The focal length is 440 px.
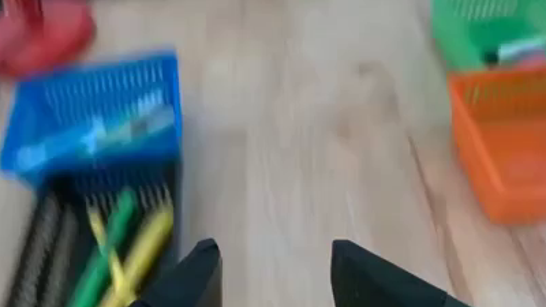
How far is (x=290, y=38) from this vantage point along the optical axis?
500mm

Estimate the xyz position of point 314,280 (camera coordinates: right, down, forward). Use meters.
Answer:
(0.029, 0.092, 0.318)

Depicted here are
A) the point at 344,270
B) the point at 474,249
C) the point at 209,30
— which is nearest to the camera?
the point at 344,270

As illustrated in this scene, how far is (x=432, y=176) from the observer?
36.7 cm

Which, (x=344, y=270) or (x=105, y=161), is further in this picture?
(x=105, y=161)

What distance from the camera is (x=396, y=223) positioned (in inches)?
13.51

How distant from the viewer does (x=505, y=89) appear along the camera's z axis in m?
0.363

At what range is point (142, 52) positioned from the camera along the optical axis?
1.671 ft

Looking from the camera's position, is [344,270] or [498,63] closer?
[344,270]

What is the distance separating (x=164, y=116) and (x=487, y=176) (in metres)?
0.267

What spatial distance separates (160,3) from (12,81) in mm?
208

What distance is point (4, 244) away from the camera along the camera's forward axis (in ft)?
1.162

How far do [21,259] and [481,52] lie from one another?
450 millimetres

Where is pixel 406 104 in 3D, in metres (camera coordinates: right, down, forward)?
(0.120, -0.044, 0.421)

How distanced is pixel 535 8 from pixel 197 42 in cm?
34.5

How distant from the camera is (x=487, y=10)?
0.475m

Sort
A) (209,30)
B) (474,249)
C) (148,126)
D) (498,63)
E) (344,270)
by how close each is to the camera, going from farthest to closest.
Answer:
(209,30)
(498,63)
(148,126)
(474,249)
(344,270)

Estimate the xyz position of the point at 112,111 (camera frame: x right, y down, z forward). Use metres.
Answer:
(-0.161, -0.042, 0.430)

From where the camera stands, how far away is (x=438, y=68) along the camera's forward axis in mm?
447

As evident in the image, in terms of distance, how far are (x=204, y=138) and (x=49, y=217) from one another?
15.4cm

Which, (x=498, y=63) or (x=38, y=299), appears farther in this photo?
(x=498, y=63)

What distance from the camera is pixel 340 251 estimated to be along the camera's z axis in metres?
0.101
